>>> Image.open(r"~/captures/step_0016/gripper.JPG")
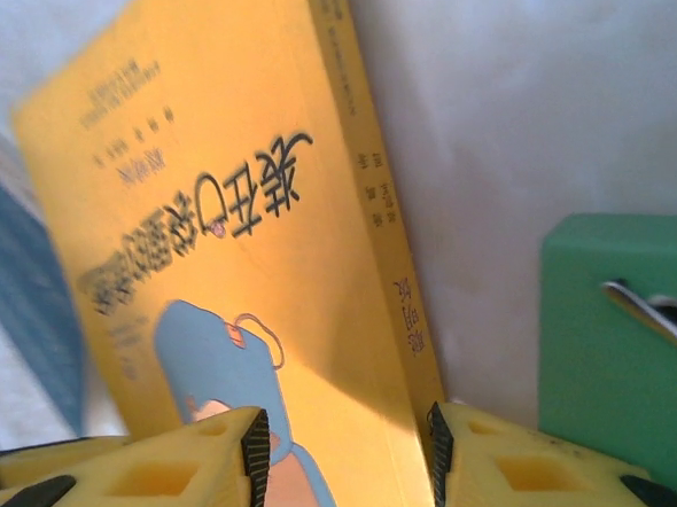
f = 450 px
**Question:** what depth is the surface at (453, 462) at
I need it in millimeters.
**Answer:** 74 millimetres.

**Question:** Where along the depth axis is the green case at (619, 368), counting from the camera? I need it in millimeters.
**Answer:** It's 65 millimetres away.

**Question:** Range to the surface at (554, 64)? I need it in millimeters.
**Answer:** 76 millimetres or so.

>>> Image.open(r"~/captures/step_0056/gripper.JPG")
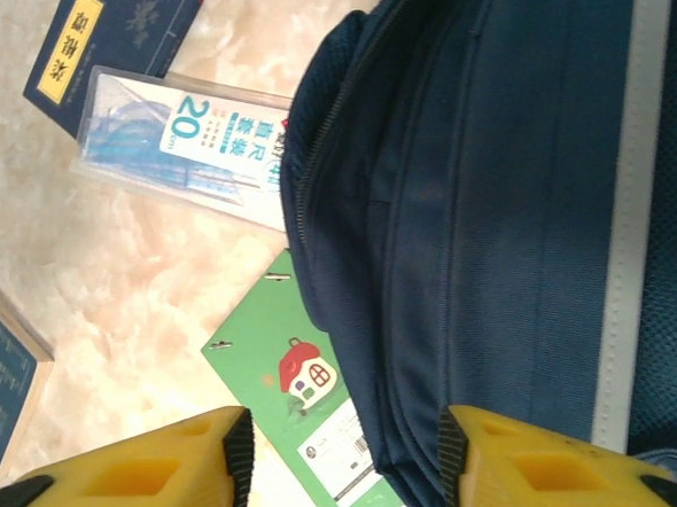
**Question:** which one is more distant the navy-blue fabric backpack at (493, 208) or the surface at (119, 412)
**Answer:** The surface at (119, 412), it's more distant.

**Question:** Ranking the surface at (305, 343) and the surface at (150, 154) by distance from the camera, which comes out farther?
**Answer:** That's the surface at (150, 154).

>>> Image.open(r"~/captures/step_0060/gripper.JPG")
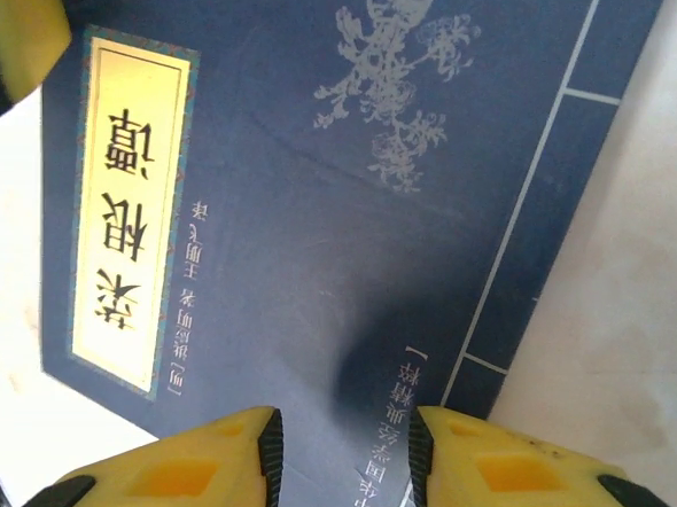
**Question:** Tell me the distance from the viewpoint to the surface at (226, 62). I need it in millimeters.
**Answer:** Roughly 101 millimetres.

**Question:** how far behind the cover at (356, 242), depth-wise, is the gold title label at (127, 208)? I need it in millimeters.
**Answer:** It's 26 millimetres farther away.

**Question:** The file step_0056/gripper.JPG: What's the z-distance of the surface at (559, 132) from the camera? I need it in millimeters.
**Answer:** Close to 151 millimetres.

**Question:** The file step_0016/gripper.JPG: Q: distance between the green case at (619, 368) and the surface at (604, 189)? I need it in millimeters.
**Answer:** Estimated: 30 millimetres.

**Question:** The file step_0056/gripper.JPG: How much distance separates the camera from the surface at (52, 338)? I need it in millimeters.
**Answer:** The surface at (52, 338) sits about 388 millimetres away.

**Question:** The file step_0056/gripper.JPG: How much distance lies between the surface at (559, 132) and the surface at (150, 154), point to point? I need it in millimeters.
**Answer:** About 288 millimetres.

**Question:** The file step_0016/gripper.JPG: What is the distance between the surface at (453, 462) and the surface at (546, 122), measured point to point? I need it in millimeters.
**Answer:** 61 millimetres

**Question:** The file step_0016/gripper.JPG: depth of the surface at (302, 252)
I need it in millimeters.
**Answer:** Somewhere near 99 millimetres.

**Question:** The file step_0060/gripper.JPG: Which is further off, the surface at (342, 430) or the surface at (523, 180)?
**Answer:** The surface at (342, 430) is more distant.

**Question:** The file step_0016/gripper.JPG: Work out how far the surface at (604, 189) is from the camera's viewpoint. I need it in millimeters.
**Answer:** Estimated at 75 millimetres.

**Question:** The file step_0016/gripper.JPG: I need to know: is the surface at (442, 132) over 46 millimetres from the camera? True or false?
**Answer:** true

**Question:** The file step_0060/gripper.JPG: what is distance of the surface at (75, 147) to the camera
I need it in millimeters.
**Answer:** It's 127 millimetres away.

